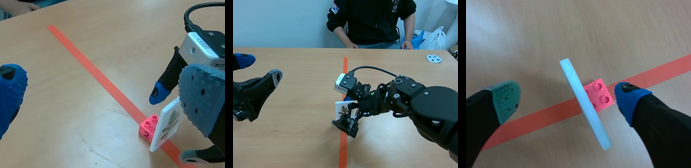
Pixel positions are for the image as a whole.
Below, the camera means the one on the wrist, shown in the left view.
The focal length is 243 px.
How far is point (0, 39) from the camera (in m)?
0.56
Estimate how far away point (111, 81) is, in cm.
45.2
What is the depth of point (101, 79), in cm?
45.7
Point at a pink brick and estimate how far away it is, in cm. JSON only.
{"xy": [148, 126], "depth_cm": 35.2}
